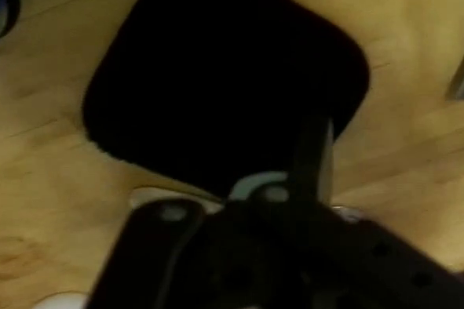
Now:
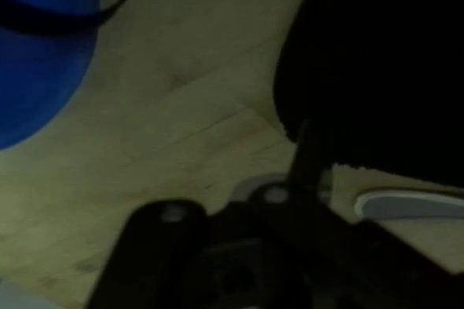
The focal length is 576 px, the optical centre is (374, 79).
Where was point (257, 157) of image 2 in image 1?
[66, 153]
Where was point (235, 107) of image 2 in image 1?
[56, 116]
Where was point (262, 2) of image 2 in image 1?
[82, 53]
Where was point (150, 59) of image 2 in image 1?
[7, 77]
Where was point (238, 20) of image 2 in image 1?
[66, 61]
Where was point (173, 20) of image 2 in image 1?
[27, 55]
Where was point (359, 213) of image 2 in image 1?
[131, 204]
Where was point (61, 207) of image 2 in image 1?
out of view
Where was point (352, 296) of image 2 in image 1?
on the gripper
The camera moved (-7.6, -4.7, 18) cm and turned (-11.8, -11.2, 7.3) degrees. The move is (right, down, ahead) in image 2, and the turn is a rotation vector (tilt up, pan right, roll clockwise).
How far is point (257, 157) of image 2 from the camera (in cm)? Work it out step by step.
Match in image 1: (66, 153)
Lens distortion: small
Without the rotation = (66, 153) rotated by (11.8, 11.2, -7.3) degrees = (204, 61)
Parallax in y = 61 - 157 = -96 px
Pixels from centre = 61 - 79 = -18 px
Depth = (focal length × move down - pixels from centre × move ahead) / parallax = (576 × (-4.7) - (-18) × 18) / (-96) = (-2707.2 - (-324)) / (-96) = -2383.2 / (-96) = 24.8 cm
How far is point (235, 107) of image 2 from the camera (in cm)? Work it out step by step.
Match in image 1: (56, 116)
Lens distortion: small
Without the rotation = (56, 116) rotated by (11.8, 11.2, -7.3) degrees = (189, 29)
Parallax in y = 29 - 107 = -78 px
Pixels from centre = 29 - 79 = -50 px
Depth = (focal length × move down - pixels from centre × move ahead) / parallax = (576 × (-4.7) - (-50) × 18) / (-78) = (-2707.2 - (-900)) / (-78) = -1807.2 / (-78) = 23.2 cm
